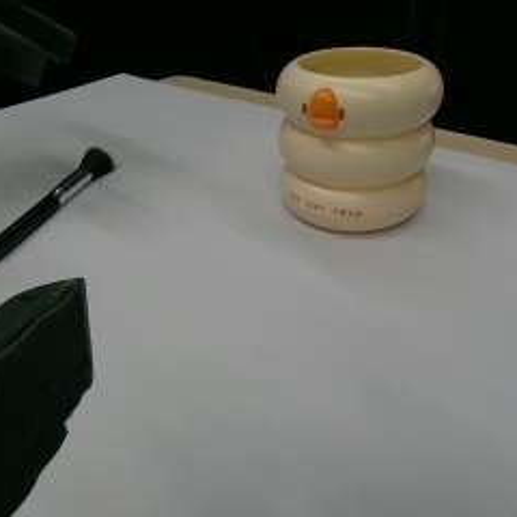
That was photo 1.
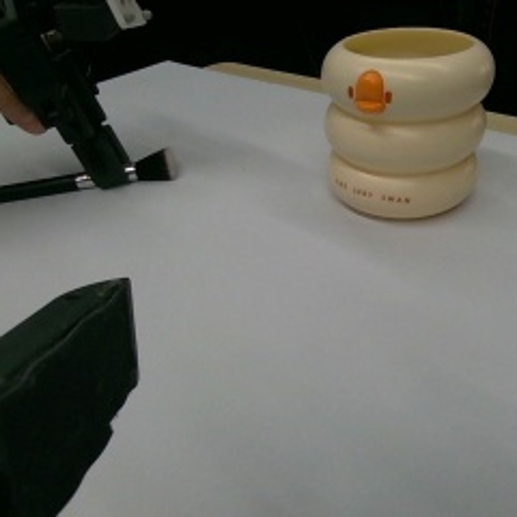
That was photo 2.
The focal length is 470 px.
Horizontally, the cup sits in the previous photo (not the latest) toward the right.
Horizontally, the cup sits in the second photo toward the right.
